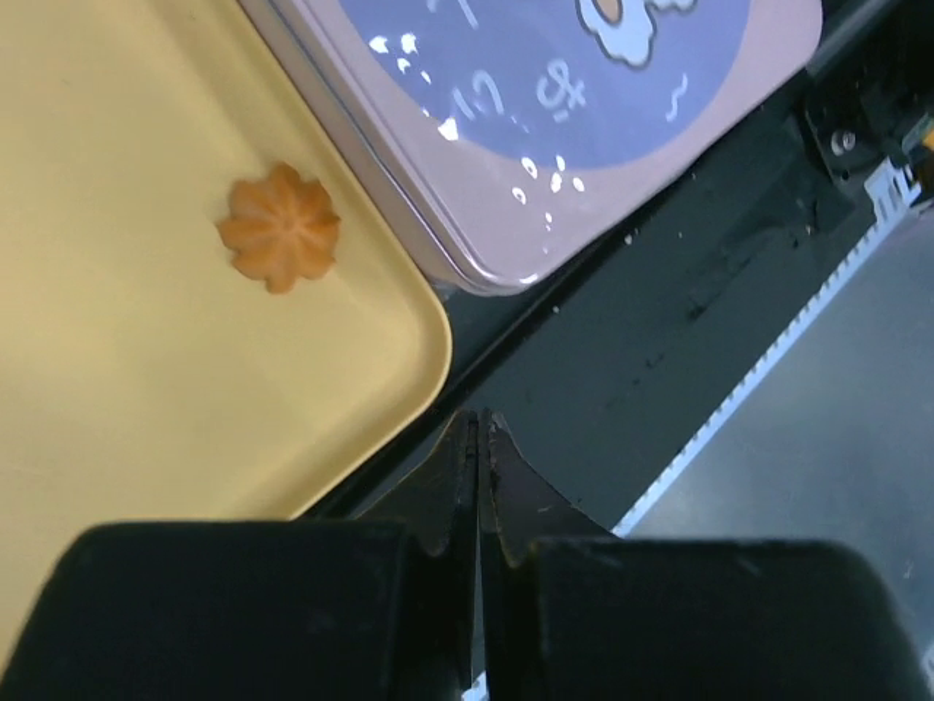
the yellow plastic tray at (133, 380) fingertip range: 131mm
